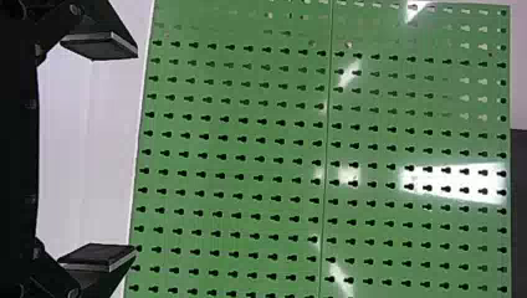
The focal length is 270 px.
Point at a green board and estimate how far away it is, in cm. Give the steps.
Position in the image: (322, 175)
Endpoints: (139, 148), (508, 148)
Size in pixels = 508 - 139 = 369 px
True size ≈ 98.2 cm
Distance = focal length × true size / size in pixels = 270 × 98.2 / 369 = 71.9 cm
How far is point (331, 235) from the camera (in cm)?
69.1
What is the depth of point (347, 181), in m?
0.70
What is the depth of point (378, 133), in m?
0.71
